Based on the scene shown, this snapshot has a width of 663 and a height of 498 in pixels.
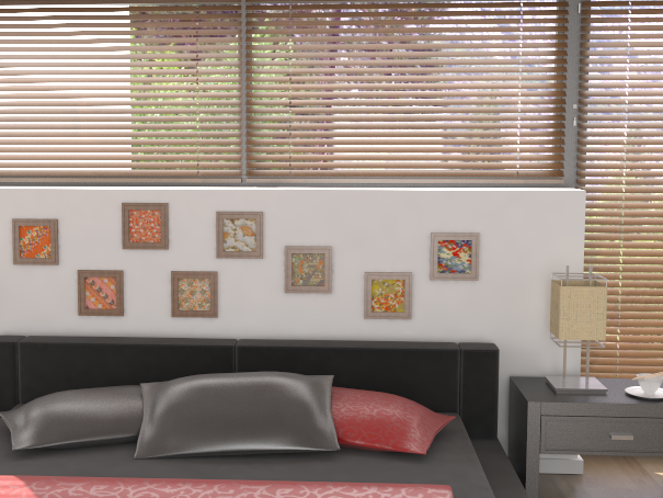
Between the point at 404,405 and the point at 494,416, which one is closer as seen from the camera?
the point at 404,405

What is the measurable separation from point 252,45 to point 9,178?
1.27 m

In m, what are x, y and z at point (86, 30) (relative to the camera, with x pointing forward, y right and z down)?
(4.38, -1.13, -1.00)

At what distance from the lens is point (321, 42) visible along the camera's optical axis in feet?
14.4

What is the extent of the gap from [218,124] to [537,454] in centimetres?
196

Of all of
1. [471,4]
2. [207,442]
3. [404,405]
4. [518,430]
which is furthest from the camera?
[471,4]

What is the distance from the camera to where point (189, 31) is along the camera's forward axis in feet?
14.2

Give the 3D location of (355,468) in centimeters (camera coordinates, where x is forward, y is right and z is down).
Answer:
(328, 8, 74)

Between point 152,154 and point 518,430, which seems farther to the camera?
point 152,154

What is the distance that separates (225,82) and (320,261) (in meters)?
0.96

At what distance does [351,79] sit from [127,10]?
3.45 ft

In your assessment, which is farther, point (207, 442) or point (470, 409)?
point (470, 409)

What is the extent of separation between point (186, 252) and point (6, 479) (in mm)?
1405

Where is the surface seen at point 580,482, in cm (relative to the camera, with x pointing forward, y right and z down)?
(412, 103, 96)

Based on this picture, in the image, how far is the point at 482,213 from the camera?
13.5ft

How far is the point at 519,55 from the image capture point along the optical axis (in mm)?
4306

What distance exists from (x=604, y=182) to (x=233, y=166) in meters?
1.64

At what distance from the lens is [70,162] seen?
14.4 feet

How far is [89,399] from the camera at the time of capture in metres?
3.56

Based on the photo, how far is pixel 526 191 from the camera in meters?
4.10

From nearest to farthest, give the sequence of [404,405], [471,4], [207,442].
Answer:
[207,442]
[404,405]
[471,4]

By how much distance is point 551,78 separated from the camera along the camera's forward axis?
432 cm

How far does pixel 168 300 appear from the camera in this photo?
4.17 meters
